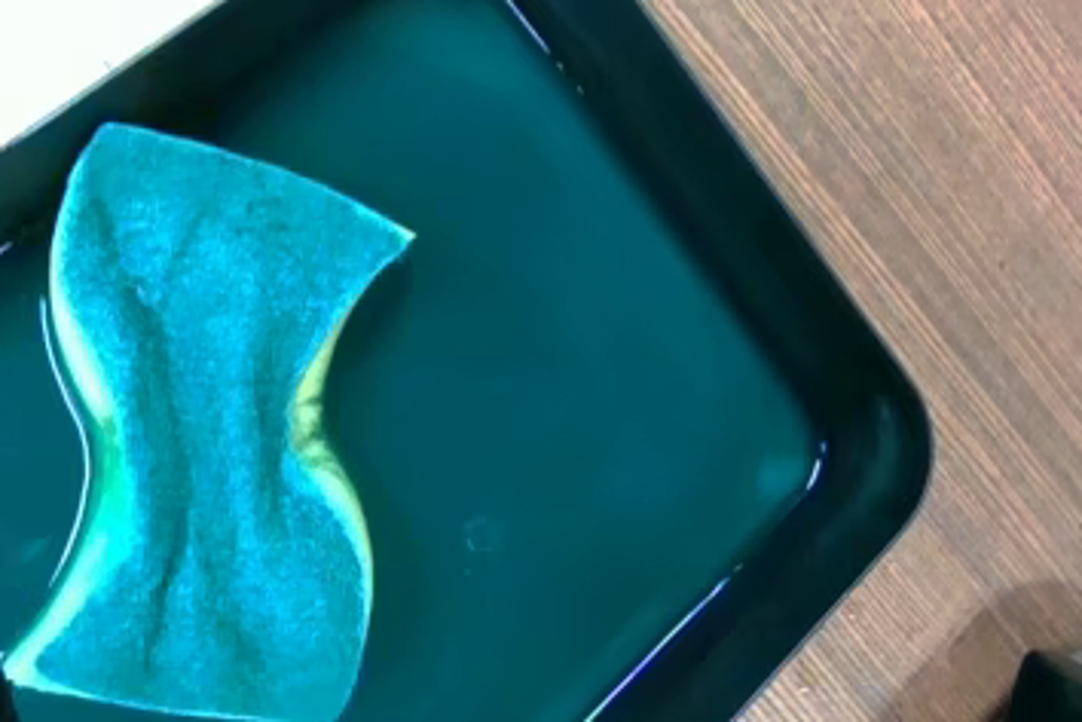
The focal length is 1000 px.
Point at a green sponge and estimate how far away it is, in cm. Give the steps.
Position in the image: (215, 258)
Opposite edges: (178, 714), (242, 158)
Size in the image = √((242 − 178)² + (714 − 158)²) = 560 px
True size ≈ 10.9 cm
Distance = focal length × true size / size in the image = 1000 × 10.9 / 560 = 19.5 cm
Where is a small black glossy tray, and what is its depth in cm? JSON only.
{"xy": [628, 417], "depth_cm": 25.8}
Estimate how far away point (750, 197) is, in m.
0.238
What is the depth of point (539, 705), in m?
0.246
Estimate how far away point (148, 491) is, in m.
0.190
